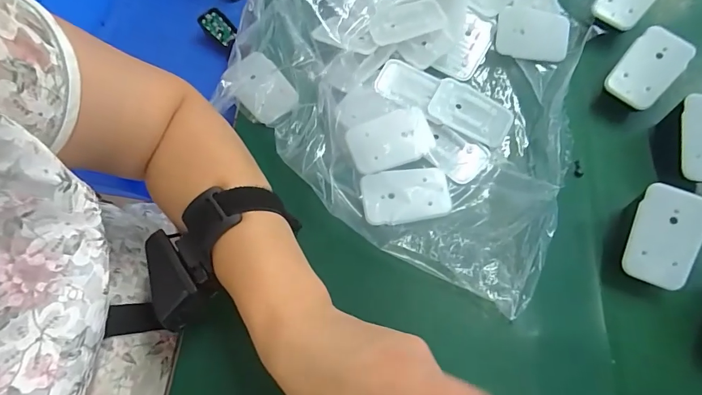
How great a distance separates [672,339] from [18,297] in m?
0.40

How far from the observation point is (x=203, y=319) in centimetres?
28.4

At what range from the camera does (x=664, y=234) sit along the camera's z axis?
277 mm

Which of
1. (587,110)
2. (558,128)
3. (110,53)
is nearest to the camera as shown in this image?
(110,53)

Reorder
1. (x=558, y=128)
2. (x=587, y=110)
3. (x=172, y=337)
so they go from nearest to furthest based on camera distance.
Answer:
(x=558, y=128) < (x=172, y=337) < (x=587, y=110)

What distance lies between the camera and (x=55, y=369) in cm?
20.4

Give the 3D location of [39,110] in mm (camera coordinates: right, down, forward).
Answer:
(-154, -43, 196)

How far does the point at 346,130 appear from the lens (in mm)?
332

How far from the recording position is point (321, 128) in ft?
1.09

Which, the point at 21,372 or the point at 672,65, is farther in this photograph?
the point at 672,65

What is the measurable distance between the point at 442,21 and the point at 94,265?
32.6cm

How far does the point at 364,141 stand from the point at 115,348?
9.70 inches

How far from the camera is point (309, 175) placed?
30.9 cm

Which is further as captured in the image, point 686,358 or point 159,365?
point 159,365

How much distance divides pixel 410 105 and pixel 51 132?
0.25m

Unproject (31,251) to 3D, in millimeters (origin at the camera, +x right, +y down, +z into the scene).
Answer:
(-158, 26, 196)

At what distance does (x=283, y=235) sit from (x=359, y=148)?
10.6 cm

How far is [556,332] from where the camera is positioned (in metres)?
0.29

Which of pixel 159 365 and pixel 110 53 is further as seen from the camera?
pixel 159 365

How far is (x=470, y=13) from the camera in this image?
364 millimetres

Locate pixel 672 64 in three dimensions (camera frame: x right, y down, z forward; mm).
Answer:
(263, -109, 325)

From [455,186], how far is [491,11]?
172 mm

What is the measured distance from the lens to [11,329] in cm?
19.1
